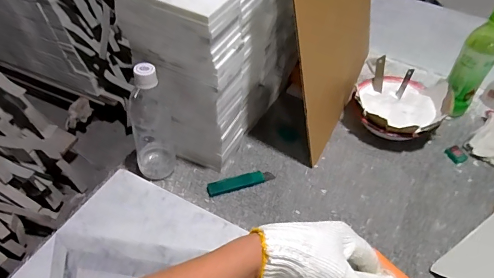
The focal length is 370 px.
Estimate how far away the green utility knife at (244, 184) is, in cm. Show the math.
Edges: (207, 191), (272, 174)
Physical size across the view ≈ 11.7 cm
Size in pixels = sqrt((272 - 207)^2 + (191 - 174)^2) = 67 px
Depth = focal length * physical size / size in pixels = 370 * 11.7 / 67 = 64.6 cm
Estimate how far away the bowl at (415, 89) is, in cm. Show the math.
Edges: (353, 93), (452, 99)
Physical size across the view ≈ 19.5 cm
Size in pixels = sqrt((452 - 353)^2 + (99 - 93)^2) = 99 px
Depth = focal length * physical size / size in pixels = 370 * 19.5 / 99 = 72.9 cm
